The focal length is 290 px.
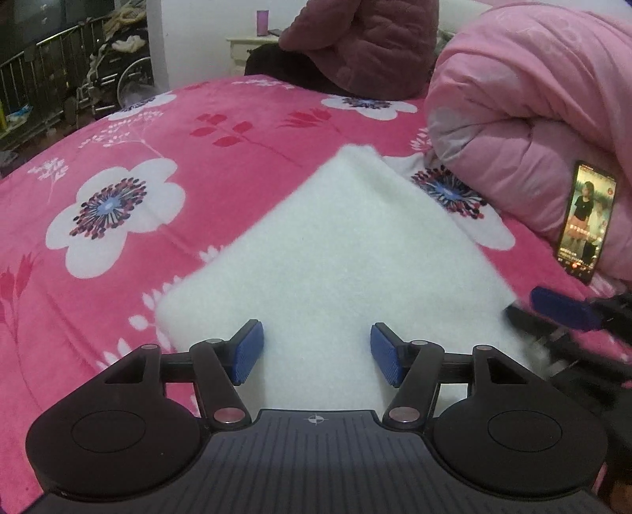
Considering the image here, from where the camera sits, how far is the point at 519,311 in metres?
0.144

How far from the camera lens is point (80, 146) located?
1.495ft

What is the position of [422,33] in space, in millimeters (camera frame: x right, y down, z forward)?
(267, -577, 551)

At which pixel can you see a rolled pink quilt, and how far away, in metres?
(533,119), 0.284 metres

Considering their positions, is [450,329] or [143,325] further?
[143,325]

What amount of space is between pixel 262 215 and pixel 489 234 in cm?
27.6

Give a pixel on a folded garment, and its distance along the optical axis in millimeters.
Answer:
[336,269], 174 millimeters

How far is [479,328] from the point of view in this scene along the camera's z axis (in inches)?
5.74

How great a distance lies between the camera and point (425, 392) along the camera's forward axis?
0.228ft

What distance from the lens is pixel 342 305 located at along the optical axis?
162 millimetres

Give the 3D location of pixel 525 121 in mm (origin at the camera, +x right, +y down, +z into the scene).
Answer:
(280, -187, 293)

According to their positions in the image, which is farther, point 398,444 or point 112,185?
point 112,185

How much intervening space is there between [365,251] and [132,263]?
0.234m

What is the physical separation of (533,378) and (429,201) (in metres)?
0.151

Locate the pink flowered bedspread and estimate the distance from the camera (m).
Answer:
(119, 150), 0.438 m

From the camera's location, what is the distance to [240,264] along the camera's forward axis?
17.8 centimetres

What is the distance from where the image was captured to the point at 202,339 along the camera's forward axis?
15.6 centimetres

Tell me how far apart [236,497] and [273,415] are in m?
0.025

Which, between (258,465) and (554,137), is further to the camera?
(554,137)

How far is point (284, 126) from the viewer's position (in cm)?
49.8
